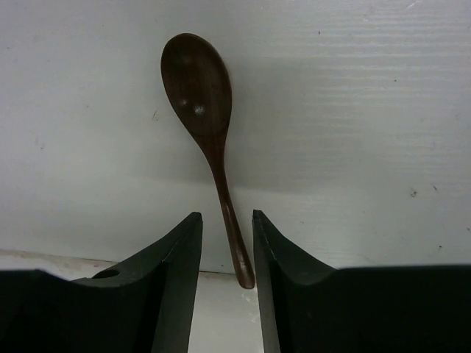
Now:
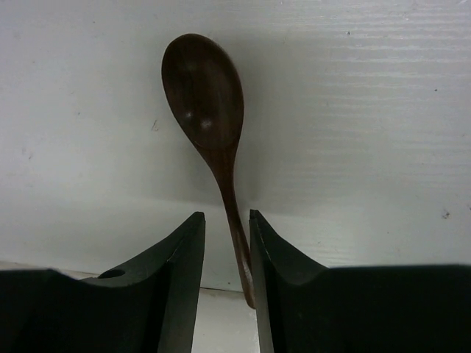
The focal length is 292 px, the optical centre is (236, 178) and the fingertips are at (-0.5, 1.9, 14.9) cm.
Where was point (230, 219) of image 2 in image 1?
[221, 196]
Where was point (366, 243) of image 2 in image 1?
[345, 222]
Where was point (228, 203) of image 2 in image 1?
[219, 183]
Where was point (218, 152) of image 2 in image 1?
[210, 138]
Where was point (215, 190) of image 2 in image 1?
[207, 171]
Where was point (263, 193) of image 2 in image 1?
[251, 175]
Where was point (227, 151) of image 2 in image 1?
[217, 136]
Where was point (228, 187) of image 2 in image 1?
[219, 168]
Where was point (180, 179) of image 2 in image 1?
[176, 162]
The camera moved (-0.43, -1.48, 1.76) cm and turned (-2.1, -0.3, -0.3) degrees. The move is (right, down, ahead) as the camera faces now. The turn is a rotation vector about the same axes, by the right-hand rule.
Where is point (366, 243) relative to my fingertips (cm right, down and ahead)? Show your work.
In image 1: (345, 222)
Lens distortion: small
With the camera's turn undone = (345, 222) rotated by (2.1, 0.3, 0.3) degrees = (346, 212)
Disparity in y = 212 - 243 = -31 px
Pixels from centre = 212 - 178 = 34 px
Depth = (focal length × move down - pixels from centre × move ahead) / disparity = (292 × (-1.48) - 34 × 1.76) / (-31) = (-432.16 - 59.84) / (-31) = -492 / (-31) = 15.9 cm
Right of the camera = (x - centre x) × depth / focal length = (366 - 236) × 15.9 / 292 = 7.1 cm
Down from the camera = (y - centre y) × depth / focal length = (243 - 178) × 15.9 / 292 = 3.5 cm
From the fingertips = (right, down, depth) - fingertips = (7.1, 3.5, 15.9) - (-0.5, 1.9, 14.9) = (7.6, 1.6, 1.0) cm
Would the fingertips close on that exact spot? no
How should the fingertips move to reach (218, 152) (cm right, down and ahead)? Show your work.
In image 1: (210, 138)
Lens distortion: small
With the camera's turn undone = (210, 138) rotated by (2.1, 0.3, 0.3) degrees = (212, 127)
Disparity in y = 127 - 152 = -25 px
Pixels from centre = 127 - 178 = -51 px
Depth = (focal length × move down - pixels from centre × move ahead) / disparity = (292 × (-1.48) - (-51) × 1.76) / (-25) = (-432.16 - (-89.76)) / (-25) = -342.4 / (-25) = 13.7 cm
Right of the camera = (x - centre x) × depth / focal length = (218 - 236) × 13.7 / 292 = -0.8 cm
Down from the camera = (y - centre y) × depth / focal length = (152 - 178) × 13.7 / 292 = -1.2 cm
From the fingertips = (right, down, depth) - fingertips = (-0.8, -1.2, 13.7) - (-0.5, 1.9, 14.9) = (-0.3, -3.1, -1.2) cm
Would the fingertips close on that exact spot? no
